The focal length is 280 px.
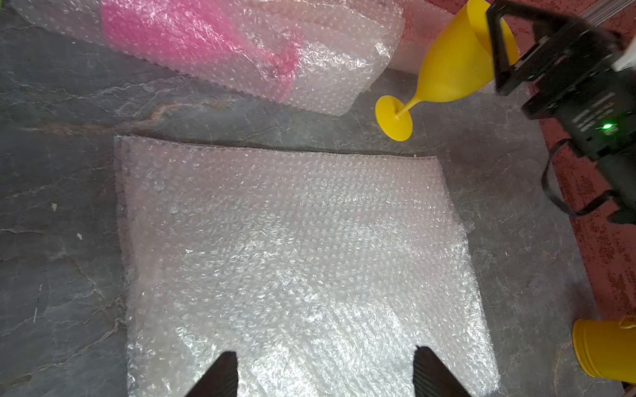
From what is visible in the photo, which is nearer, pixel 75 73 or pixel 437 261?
pixel 75 73

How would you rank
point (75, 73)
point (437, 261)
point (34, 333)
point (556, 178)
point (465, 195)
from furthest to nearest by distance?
point (556, 178) → point (465, 195) → point (437, 261) → point (75, 73) → point (34, 333)

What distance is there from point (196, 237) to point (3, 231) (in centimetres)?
13.2

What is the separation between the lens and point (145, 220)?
0.237 m

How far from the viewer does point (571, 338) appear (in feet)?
1.606

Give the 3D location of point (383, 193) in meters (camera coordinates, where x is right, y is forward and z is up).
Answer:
(0.086, 0.358, 0.006)

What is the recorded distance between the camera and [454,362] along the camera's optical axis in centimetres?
33.2

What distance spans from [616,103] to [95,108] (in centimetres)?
44.5

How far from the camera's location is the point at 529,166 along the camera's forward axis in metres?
0.595

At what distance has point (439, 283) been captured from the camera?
35.4cm

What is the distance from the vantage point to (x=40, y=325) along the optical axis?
20.8 cm

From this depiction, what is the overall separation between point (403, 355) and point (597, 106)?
0.280 meters

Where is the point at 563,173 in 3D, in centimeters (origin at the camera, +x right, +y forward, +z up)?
(60.2, 66.3, 5.7)

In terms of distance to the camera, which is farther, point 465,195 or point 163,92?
point 465,195

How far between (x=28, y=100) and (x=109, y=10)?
0.102 m

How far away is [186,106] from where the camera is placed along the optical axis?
0.300 metres

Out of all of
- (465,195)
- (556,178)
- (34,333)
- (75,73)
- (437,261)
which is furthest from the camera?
(556,178)

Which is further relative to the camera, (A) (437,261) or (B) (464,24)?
(A) (437,261)

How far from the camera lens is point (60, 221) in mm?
231

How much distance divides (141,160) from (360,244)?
0.227 m

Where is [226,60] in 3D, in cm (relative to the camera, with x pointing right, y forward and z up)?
(-8.8, 27.6, 12.5)

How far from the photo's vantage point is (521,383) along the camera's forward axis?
1.320 ft

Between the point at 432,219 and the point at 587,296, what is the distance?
1.522ft
